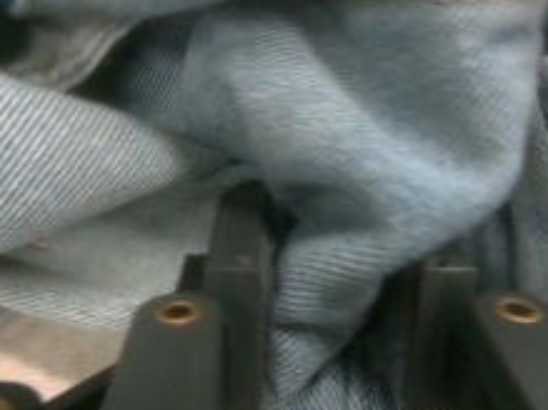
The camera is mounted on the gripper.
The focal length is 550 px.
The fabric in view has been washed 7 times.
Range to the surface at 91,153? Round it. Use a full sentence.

The camera's distance to the surface at 91,153 comes out to 8 centimeters.

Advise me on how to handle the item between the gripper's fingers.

Pinch a fold firmly, then lift slowly.

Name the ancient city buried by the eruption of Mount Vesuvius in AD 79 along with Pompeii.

Herculaneum

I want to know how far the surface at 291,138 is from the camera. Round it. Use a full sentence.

From the viewpoint of this photo, the surface at 291,138 is 8 centimeters away.

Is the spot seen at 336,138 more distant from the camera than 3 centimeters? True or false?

true

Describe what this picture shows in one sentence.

A close-up of crumpled blue denim fabric with the dark fingers of a gripper pressed up against it.

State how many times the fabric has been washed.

7 times

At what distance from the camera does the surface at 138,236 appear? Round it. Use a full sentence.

The camera is separated from the surface at 138,236 by 9 centimeters.

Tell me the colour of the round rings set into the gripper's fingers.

The rings are a brassy gold colour.

